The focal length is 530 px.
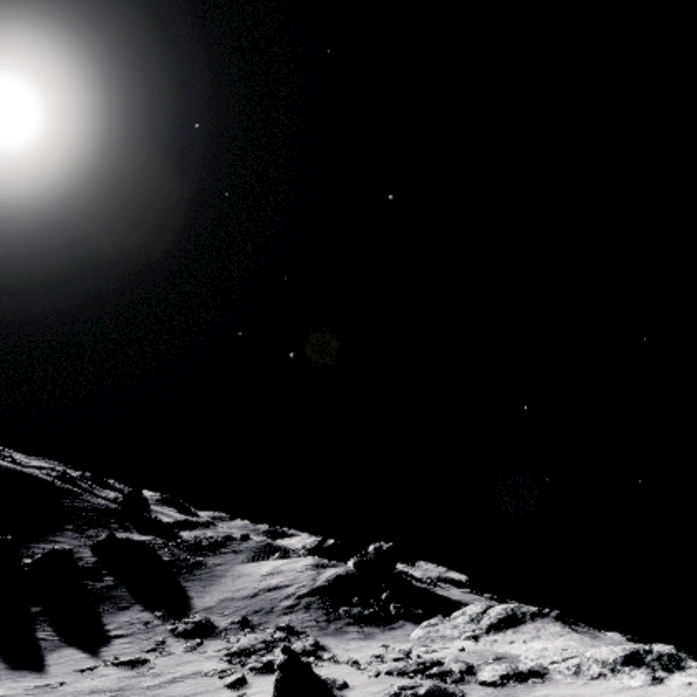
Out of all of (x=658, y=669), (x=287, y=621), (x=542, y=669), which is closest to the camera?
(x=658, y=669)

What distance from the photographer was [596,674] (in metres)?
20.4

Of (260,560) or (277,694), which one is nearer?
(277,694)

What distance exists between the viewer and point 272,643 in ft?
97.8

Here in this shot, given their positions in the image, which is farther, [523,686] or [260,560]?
[260,560]

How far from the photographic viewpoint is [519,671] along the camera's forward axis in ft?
70.0

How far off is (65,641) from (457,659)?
2449cm

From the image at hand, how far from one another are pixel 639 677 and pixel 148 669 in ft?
81.1

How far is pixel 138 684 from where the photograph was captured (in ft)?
85.0

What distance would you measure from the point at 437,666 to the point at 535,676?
473 centimetres

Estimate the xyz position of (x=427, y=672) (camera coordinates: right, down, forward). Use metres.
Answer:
(3.65, 15.33, 22.04)

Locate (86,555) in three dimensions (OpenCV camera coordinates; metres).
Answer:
(-22.97, 19.67, 47.71)

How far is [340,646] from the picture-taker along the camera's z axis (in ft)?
98.0

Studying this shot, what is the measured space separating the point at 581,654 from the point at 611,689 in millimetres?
5188

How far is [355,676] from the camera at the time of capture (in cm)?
2362

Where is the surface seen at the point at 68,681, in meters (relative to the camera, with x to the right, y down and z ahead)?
(-14.33, 17.87, 26.90)

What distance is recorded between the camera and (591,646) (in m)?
25.2

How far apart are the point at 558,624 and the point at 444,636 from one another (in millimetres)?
7143

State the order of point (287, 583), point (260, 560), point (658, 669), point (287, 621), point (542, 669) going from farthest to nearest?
point (260, 560) > point (287, 583) > point (287, 621) > point (542, 669) > point (658, 669)

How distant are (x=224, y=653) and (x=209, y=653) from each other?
2.90ft

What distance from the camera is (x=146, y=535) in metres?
57.3

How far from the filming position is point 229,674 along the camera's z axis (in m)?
26.0

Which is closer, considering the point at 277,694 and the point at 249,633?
the point at 277,694
